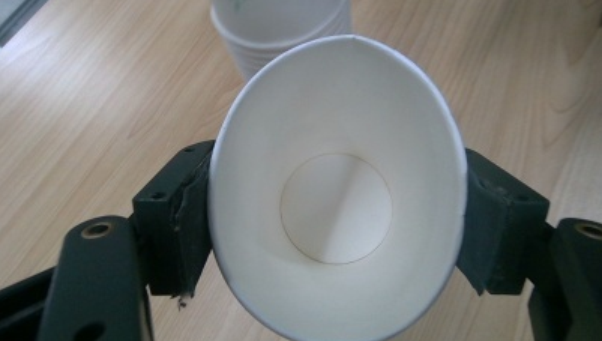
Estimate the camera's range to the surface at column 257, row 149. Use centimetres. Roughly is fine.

10 centimetres

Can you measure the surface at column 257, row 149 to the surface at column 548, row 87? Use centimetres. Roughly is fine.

23 centimetres

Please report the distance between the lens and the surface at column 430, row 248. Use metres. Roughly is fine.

0.09 metres

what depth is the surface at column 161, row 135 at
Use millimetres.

265 millimetres

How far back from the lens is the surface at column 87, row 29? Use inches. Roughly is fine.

13 inches

